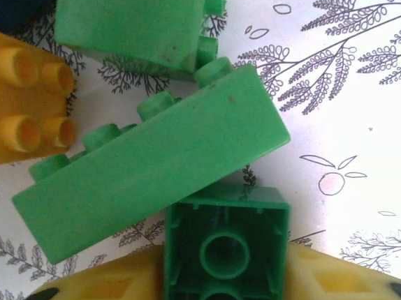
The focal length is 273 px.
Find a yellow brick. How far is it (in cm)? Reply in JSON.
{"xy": [26, 108], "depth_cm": 7.2}
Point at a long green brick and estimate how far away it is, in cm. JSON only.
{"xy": [145, 192], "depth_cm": 6.1}
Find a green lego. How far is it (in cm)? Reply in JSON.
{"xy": [227, 257], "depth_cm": 8.0}
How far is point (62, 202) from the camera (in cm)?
6.2
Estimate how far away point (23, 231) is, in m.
0.097
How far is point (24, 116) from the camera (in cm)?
6.7
